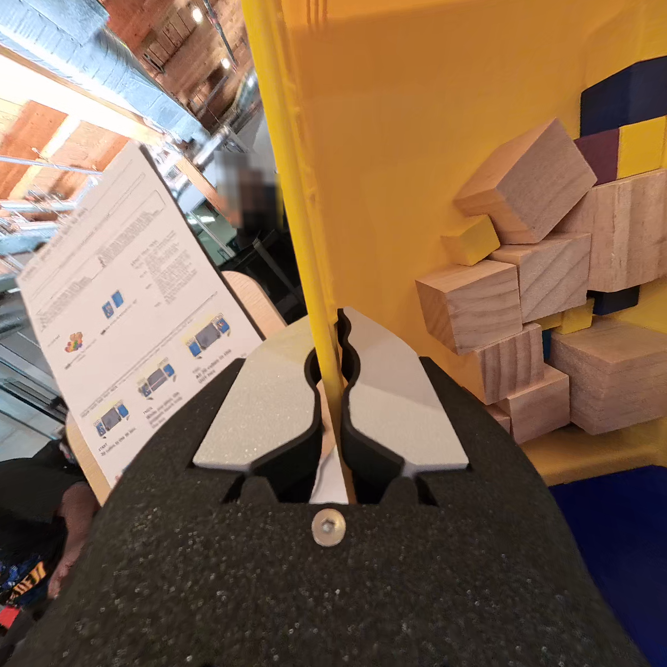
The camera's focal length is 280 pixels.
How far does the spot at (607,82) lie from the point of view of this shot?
roughly 14.1 cm

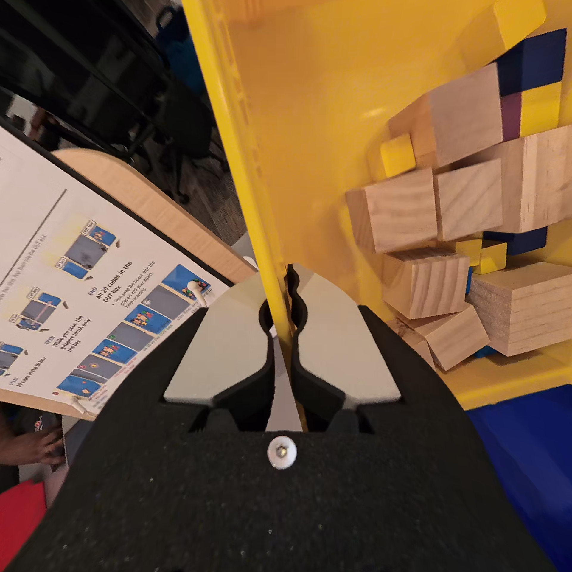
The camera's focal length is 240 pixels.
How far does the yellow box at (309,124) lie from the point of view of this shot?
roughly 15.4 cm

